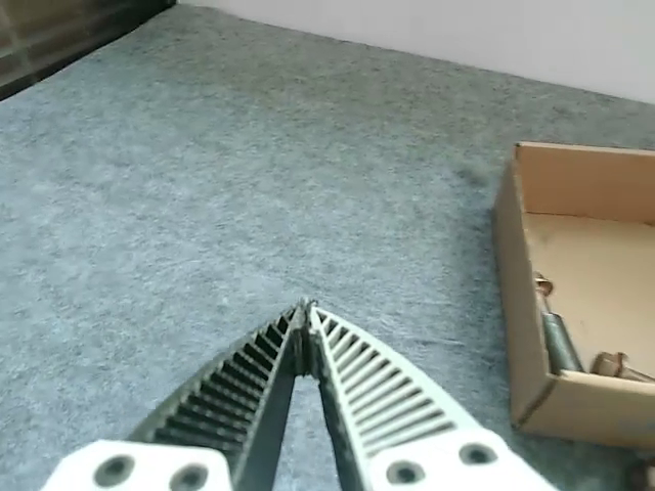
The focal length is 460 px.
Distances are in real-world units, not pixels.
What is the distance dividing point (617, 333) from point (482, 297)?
0.069 m

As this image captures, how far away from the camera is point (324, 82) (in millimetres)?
430

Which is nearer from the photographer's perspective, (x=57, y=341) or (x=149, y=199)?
(x=57, y=341)

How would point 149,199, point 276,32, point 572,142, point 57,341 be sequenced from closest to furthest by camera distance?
point 57,341, point 149,199, point 572,142, point 276,32

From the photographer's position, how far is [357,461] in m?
0.078

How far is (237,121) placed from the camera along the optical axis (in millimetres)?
387

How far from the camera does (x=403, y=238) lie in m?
0.293

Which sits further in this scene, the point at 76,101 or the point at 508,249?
the point at 76,101

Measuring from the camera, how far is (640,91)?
0.391 metres

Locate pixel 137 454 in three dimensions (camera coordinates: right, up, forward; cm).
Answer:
(-3.0, -3.3, 7.3)

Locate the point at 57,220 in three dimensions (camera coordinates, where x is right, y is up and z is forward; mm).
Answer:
(-178, 16, 305)

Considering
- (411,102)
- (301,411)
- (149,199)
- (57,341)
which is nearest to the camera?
(301,411)

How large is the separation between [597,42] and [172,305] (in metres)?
0.390

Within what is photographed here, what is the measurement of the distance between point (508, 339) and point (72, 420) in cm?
21.3

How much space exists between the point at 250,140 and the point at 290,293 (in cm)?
15.6

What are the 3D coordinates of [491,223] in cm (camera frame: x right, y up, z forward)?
(10.7, 1.4, 30.1)

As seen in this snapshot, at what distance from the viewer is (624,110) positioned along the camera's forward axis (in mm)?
388

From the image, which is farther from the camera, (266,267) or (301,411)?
(266,267)

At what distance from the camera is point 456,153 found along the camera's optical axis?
352 mm

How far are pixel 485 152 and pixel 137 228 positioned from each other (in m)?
0.256

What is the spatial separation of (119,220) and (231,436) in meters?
0.257

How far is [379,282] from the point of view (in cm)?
26.9

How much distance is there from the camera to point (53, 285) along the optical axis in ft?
0.880
